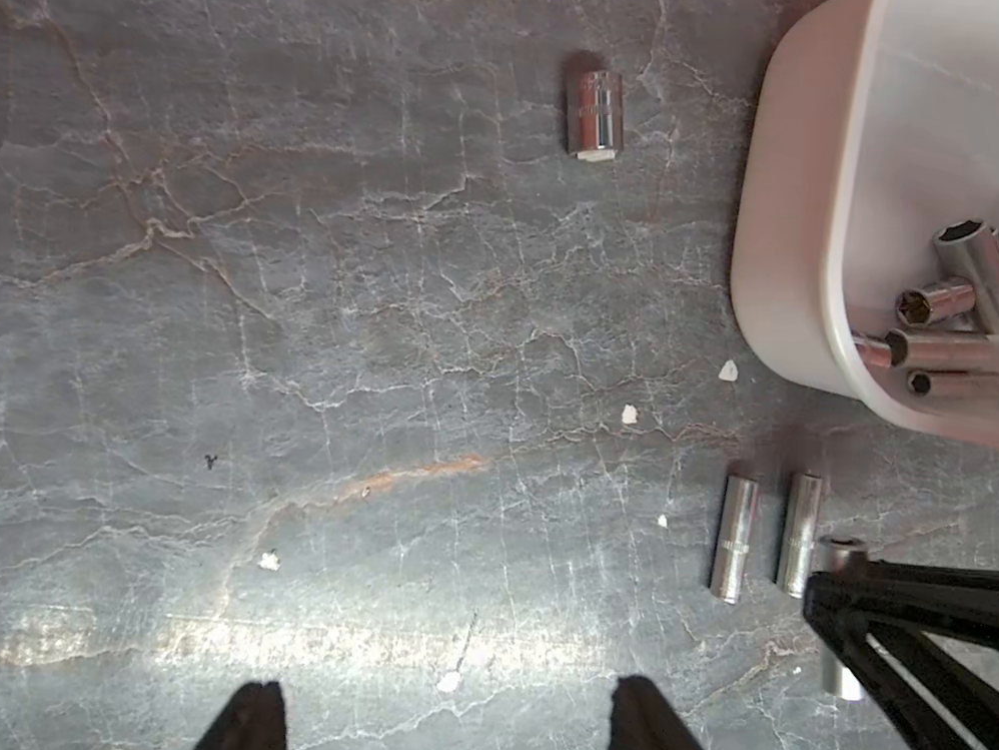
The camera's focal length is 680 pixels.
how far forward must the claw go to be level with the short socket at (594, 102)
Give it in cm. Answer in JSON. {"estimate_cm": 18.5}
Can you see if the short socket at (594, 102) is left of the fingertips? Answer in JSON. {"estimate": false}
